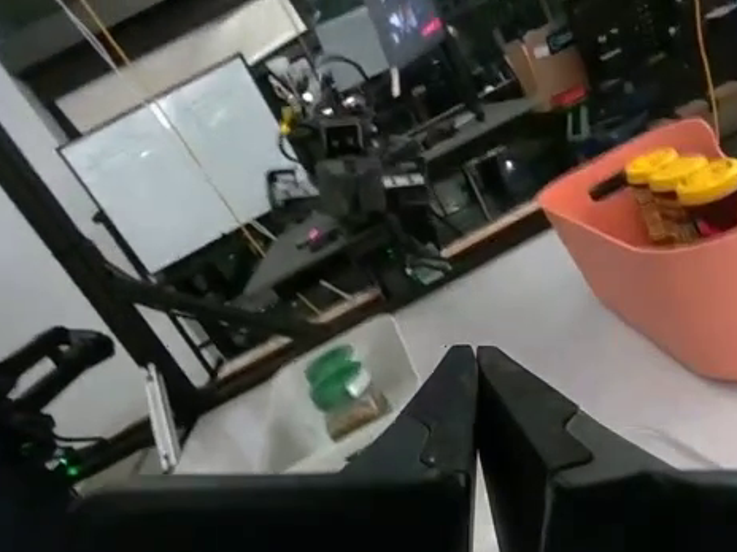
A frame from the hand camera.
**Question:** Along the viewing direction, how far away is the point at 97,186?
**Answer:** 2.60m.

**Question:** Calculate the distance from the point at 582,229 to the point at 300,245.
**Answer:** 0.93m.

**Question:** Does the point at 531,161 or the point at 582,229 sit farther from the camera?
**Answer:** The point at 531,161.

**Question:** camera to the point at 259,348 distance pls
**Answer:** 0.85m.

